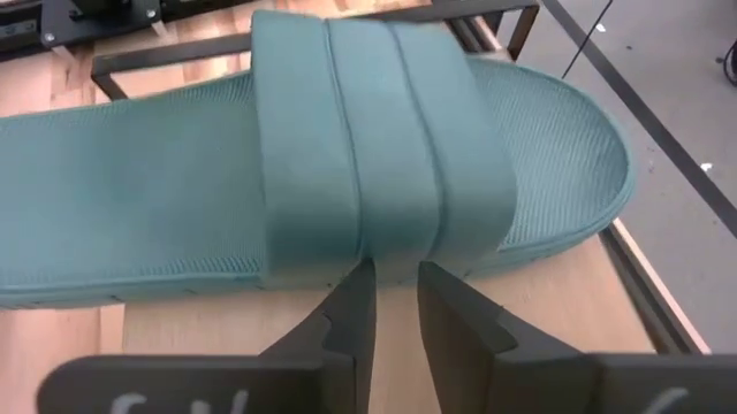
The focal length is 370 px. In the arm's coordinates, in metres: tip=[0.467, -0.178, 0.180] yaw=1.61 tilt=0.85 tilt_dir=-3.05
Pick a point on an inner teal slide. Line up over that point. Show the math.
Inner teal slide: at (393, 150)
Where the gripper would land: (400, 279)
Error right in the picture: about -0.002 m
Error up in the picture: about 0.031 m
Picture right, in the arm's axes = (cos(yaw), sin(yaw)) = (cos(1.61), sin(1.61)) = (-0.039, 0.999)
Picture up, in the arm's axes = (-sin(yaw), cos(yaw)) = (-0.999, -0.039)
Move = error right * picture right + error up * picture up = -0.002 * (-0.039, 0.999) + 0.031 * (-0.999, -0.039) = (-0.031, -0.003) m
New position = tip + move = (0.467, -0.178) + (-0.031, -0.003) = (0.436, -0.181) m
Length of the move = sqrt((-0.031)^2 + (-0.003)^2) = 0.031 m
Lined up before the move (within 0.02 m)? 0.031 >= 0.02, so no
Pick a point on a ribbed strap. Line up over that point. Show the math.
Ribbed strap: at (389, 189)
Where the gripper would land: (400, 279)
Error right in the picture: about -0.003 m
Error up in the picture: about 0.018 m
Picture right, in the arm's axes = (cos(yaw), sin(yaw)) = (cos(1.61), sin(1.61)) = (-0.039, 0.999)
Picture up, in the arm's axes = (-sin(yaw), cos(yaw)) = (-0.999, -0.039)
Move = error right * picture right + error up * picture up = -0.003 * (-0.039, 0.999) + 0.018 * (-0.999, -0.039) = (-0.018, -0.004) m
New position = tip + move = (0.467, -0.178) + (-0.018, -0.004) = (0.449, -0.182) m
Length of the move = sqrt((-0.018)^2 + (-0.004)^2) = 0.018 m
Lined up before the move (within 0.02 m)? 0.018 < 0.02, so yes
